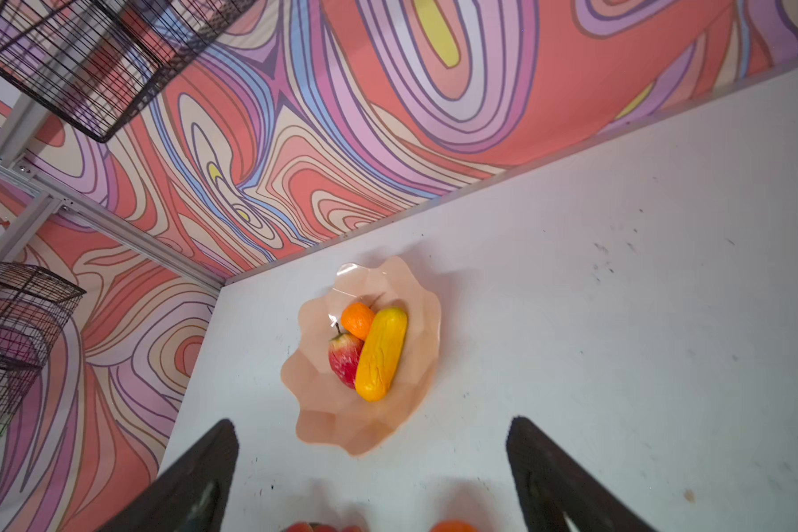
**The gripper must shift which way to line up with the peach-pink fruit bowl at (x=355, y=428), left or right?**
Left.

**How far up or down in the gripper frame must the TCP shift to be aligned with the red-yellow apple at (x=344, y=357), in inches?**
8.4in down.

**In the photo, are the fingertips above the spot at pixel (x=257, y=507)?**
Yes.

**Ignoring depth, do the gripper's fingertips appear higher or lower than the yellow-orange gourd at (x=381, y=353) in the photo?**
Lower.

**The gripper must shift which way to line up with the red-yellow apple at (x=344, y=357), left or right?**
Left.

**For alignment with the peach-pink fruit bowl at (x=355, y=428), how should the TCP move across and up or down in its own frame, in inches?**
0.6in to the left, then 10.2in down.

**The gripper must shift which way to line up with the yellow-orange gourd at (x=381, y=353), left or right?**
Right.

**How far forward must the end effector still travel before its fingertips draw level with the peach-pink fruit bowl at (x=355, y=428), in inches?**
7.5in.

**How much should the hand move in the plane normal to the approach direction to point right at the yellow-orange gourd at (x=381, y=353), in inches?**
0.7in to the right, then 7.5in down.

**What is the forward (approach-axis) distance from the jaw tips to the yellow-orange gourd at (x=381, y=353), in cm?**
24.5cm.

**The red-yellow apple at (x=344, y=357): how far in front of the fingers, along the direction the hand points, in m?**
0.261m.

